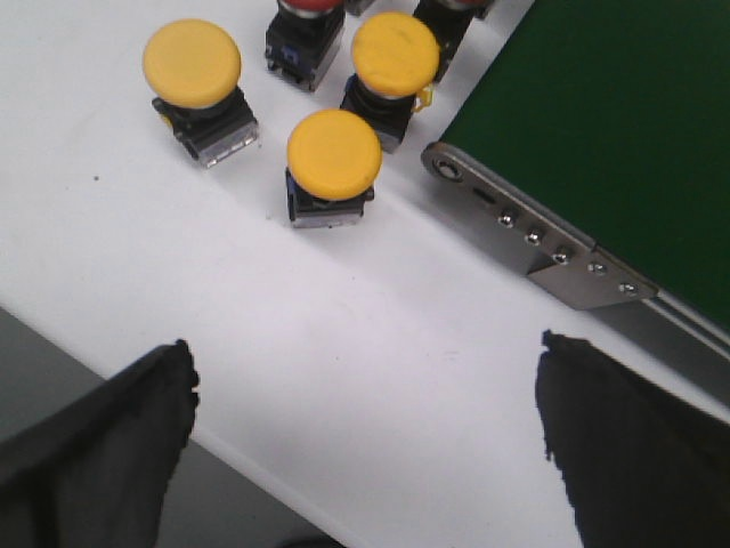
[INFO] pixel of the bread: not in the image
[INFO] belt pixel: (616,126)
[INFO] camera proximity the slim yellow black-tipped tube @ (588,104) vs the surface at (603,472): no slim yellow black-tipped tube in this image
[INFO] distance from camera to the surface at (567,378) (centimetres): 10
